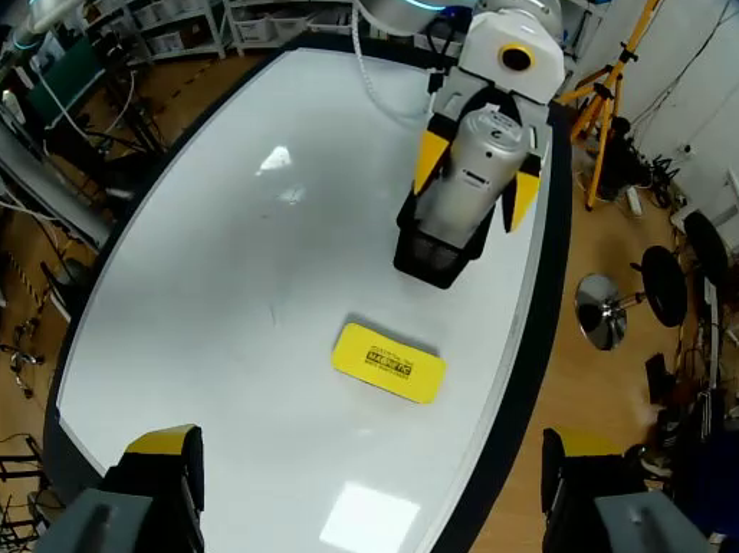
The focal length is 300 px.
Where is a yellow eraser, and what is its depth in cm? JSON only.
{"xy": [409, 372], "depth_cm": 28.8}
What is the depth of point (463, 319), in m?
0.33
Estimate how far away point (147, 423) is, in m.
0.28
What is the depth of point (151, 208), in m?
0.37
